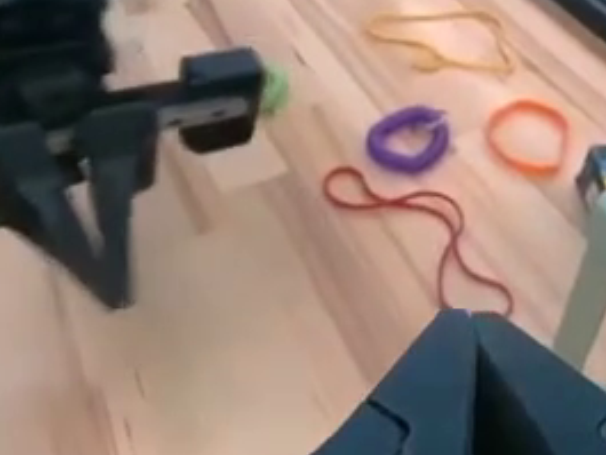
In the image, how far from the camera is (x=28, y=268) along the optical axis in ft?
1.316

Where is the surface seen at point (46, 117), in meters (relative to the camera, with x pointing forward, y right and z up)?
(0.313, -0.101, 0.044)

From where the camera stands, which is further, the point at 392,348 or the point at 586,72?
the point at 586,72

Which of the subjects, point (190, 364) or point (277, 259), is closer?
point (190, 364)

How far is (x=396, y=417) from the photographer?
71 mm

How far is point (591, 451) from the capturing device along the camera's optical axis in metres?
0.063

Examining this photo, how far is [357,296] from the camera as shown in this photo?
0.370 metres

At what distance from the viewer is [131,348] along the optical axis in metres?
0.361

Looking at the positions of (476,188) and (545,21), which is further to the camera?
(545,21)

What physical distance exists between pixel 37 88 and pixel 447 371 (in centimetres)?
26.7

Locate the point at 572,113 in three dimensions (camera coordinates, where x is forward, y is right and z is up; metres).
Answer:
(0.451, 0.172, 0.073)

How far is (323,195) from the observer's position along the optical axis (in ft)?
1.378

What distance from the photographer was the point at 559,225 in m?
0.389

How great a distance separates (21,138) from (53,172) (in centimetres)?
1.7

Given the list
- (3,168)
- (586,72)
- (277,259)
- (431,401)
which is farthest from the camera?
(586,72)

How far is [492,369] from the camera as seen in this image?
0.084 m

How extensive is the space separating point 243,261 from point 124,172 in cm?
10.1

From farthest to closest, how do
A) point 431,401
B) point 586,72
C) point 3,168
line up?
1. point 586,72
2. point 3,168
3. point 431,401

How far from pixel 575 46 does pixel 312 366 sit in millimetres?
309

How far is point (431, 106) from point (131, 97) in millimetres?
209

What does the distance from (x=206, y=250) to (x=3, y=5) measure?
0.161 metres

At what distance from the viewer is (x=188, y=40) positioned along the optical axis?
0.535 meters

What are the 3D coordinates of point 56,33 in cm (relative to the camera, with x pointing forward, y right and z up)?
(30.7, -9.6, 7.7)
